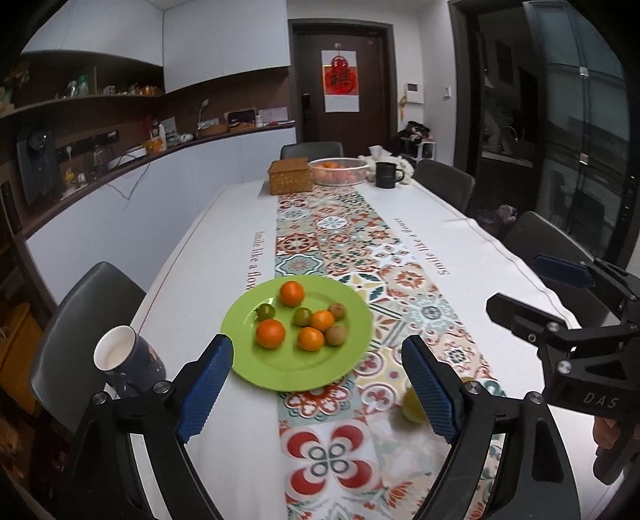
the orange near x=270, y=331 width estimate = 3.8 centimeters
which nearer the green plate vs the dark mug near x=385, y=170 = the green plate
the orange near x=270, y=331 depth (from camera) = 31.0 centimeters
